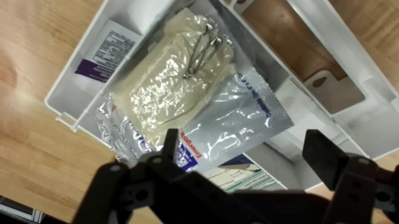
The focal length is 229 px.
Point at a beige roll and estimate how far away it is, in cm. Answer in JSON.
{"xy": [167, 80], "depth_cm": 16.6}
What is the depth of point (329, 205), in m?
0.078
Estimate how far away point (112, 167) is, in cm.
10.4
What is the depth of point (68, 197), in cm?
34.2
